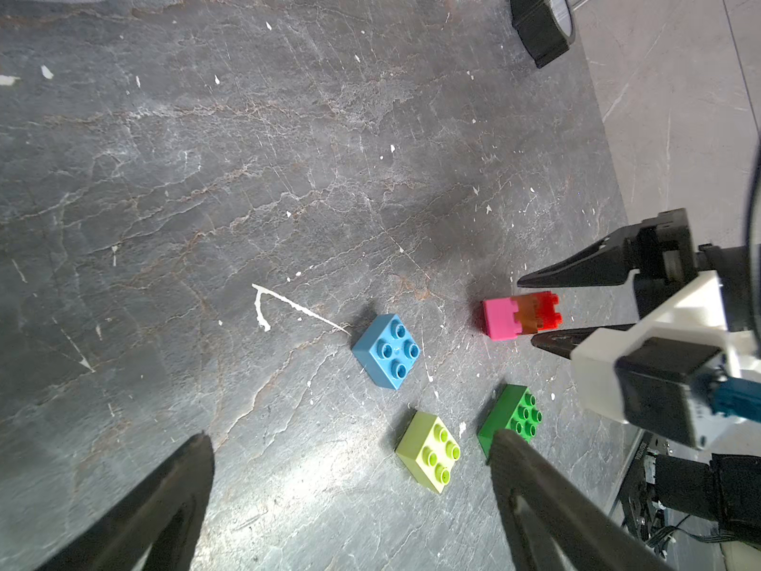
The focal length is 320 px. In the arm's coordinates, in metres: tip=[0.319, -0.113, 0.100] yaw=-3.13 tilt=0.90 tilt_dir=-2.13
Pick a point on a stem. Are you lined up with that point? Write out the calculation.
Stem: at (521, 317)
Where the gripper would land if lowered straight down: (257, 415)
Error right in the picture ≈ 0.214 m
Error up in the picture ≈ 0.059 m
Picture right, in the arm's axes = (cos(yaw), sin(yaw)) = (cos(-3.13), sin(-3.13)) = (-1.000, -0.012)
Picture up, in the arm's axes = (-sin(yaw), cos(yaw)) = (0.012, -1.000)
Move = error right × picture right + error up × picture up = 0.214 × (-1.000, -0.012) + 0.059 × (0.012, -1.000) = (-0.213, -0.062) m
Goal = tip + move = (0.319, -0.113) + (-0.213, -0.062) = (0.106, -0.175) m
Length of the move = √((-0.213)² + (-0.062)²) = 0.222 m
Lined up (within 0.02 m)? 0.222 ≥ 0.02, so no
